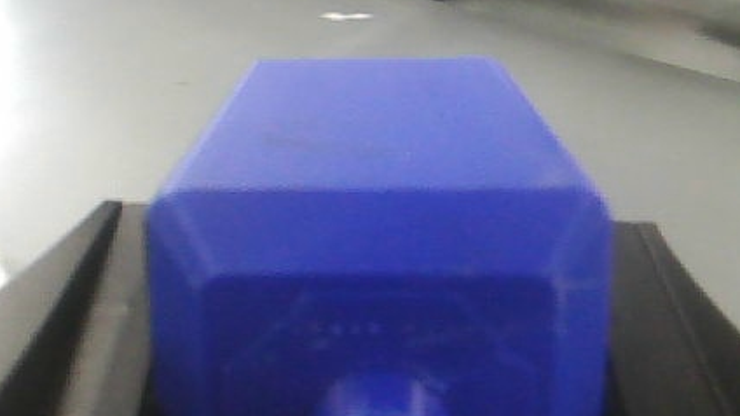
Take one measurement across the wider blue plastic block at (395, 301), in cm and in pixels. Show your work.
Physical span ~ 4.3 cm
Edge pixels: (152, 301), (606, 301)
Apparent span = 606 - 152 = 454 px
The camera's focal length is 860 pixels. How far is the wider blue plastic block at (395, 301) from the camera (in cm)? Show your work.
Distance from the camera = focal length * physical span / apparent span = 860 * 4.3 / 454 = 8.1 cm
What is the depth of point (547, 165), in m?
0.088
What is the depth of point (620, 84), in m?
2.570
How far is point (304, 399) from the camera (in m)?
0.080
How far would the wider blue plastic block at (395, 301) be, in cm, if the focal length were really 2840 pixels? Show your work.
Distance from the camera = focal length * physical span / apparent span = 2840 * 4.3 / 454 = 26.9 cm
